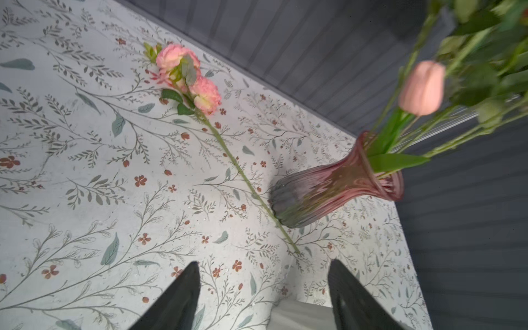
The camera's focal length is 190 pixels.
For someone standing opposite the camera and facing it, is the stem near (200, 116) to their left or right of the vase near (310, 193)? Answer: right
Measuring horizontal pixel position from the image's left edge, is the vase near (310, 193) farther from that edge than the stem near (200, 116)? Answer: yes
